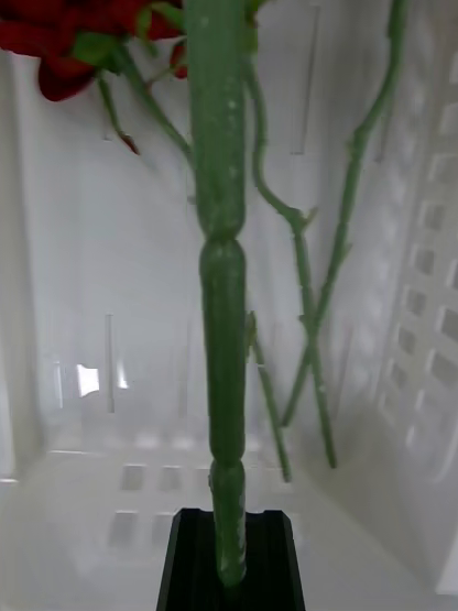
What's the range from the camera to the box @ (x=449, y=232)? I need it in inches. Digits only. 9.2
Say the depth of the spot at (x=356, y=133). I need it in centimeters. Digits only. 24.7
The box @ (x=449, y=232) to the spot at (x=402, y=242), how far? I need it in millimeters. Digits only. 38
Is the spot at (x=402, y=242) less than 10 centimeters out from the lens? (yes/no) No.
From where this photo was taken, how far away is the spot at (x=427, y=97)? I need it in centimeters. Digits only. 24.2
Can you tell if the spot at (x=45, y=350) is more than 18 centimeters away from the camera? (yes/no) Yes.
